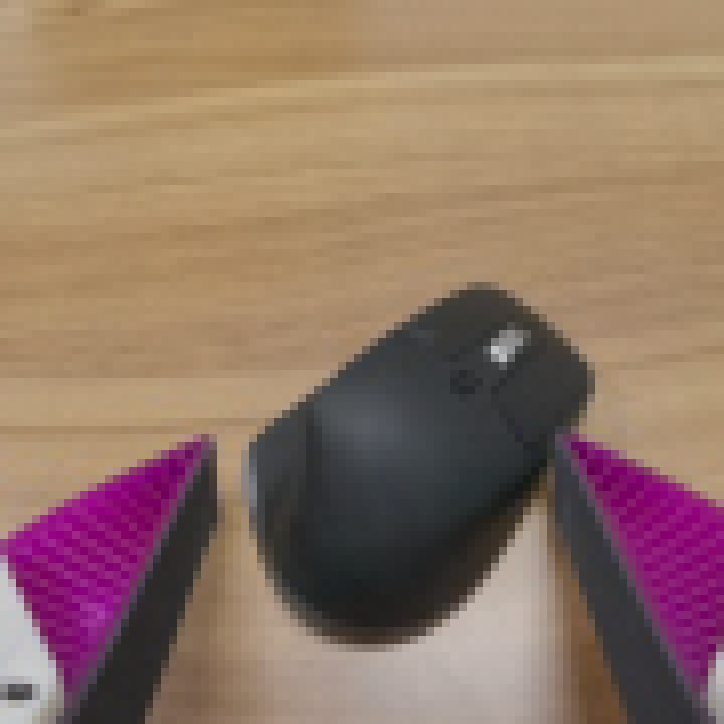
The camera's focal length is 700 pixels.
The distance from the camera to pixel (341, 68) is 34 centimetres.
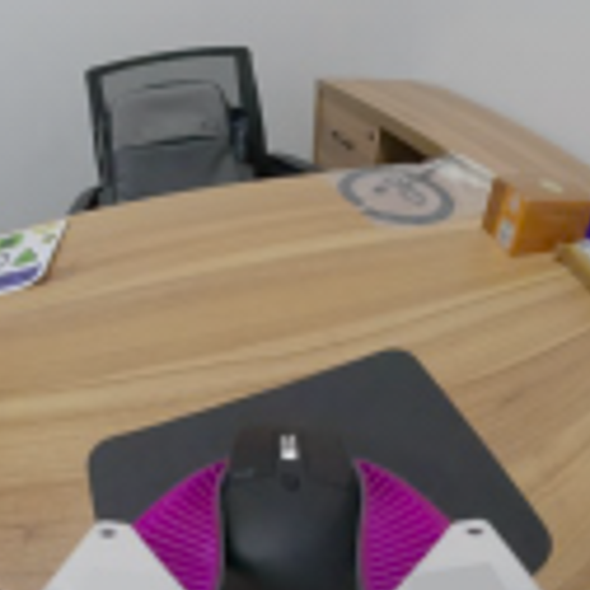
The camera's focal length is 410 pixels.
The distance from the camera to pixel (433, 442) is 25 centimetres.
